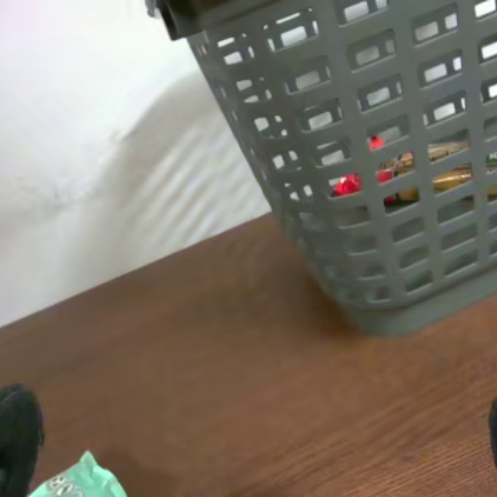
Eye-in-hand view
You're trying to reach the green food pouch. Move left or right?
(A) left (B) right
A
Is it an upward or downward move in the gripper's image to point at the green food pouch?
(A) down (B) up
A
